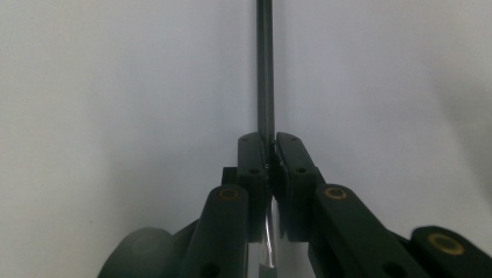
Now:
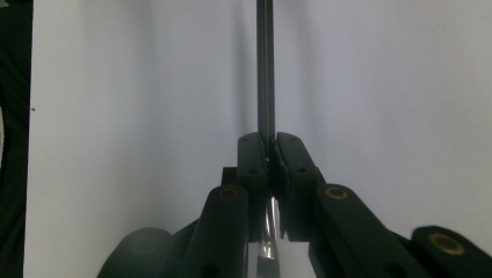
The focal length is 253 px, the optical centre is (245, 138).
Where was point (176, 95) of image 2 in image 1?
[32, 17]
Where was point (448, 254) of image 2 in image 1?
on the gripper
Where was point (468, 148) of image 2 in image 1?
[370, 15]
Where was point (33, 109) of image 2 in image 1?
out of view
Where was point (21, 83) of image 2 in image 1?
out of view
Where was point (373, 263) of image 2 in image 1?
on the gripper
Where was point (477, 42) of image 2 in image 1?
out of view
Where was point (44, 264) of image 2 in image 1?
out of view
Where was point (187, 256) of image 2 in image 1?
on the gripper
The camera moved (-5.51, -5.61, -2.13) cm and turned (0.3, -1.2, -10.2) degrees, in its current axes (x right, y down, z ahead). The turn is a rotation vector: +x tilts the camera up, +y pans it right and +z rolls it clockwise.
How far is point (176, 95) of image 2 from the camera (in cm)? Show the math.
Same point in image 1: (32, 17)
Lens distortion: small
Corrected for the turn = (32, 17) rotated by (-0.3, 1.2, 10.2) degrees = (65, -14)
Shift in x = 65 − 176 = -111 px
Pixels from centre = 65 − 245 = -180 px
Depth = (focal length × move right − pixels from centre × move ahead) ÷ shift = (253 × (-5.51) − (-180) × (-2.13)) ÷ (-111) = (-1394.03 − 383.4) ÷ (-111) = -1777.43 ÷ (-111) = 16.0 cm
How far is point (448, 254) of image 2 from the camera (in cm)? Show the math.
Same point in image 1: it moves with the camera, so can't triangulate
Estimated depth ≈ 5.1 cm
